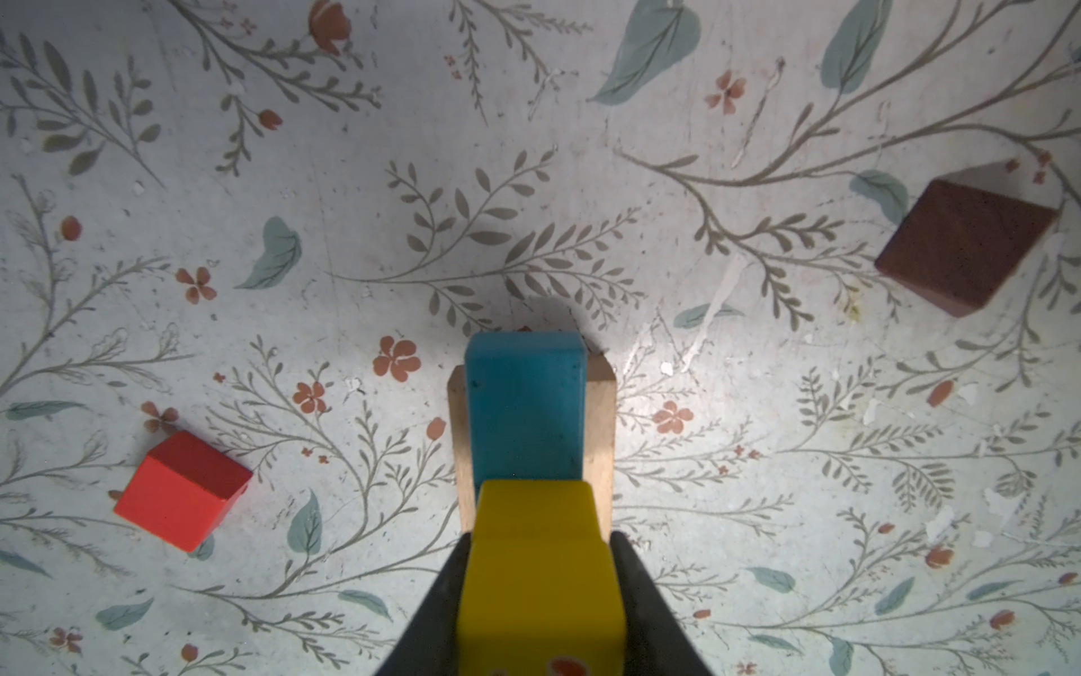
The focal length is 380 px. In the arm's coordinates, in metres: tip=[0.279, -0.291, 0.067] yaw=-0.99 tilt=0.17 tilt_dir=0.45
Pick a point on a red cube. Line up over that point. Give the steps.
Red cube: pixel (186, 487)
Spot straight below the gripper: (534, 433)
Error right in the picture ≈ -0.124 m
Error up in the picture ≈ -0.010 m
Picture right, in the arm's axes = (cos(yaw), sin(yaw)) = (cos(-0.99), sin(-0.99)) = (0.549, -0.836)
Picture up, in the arm's axes = (-sin(yaw), cos(yaw)) = (0.836, 0.549)
Move = error right * picture right + error up * picture up = -0.124 * (0.549, -0.836) + (-0.010) * (0.836, 0.549) = (-0.076, 0.098) m
New position = tip + move = (0.279, -0.291) + (-0.076, 0.098) = (0.203, -0.193) m
Distance to move = sqrt((-0.076)^2 + 0.098^2) = 0.124 m
Lined up to begin with (within 0.02 m)? 0.124 >= 0.02, so no
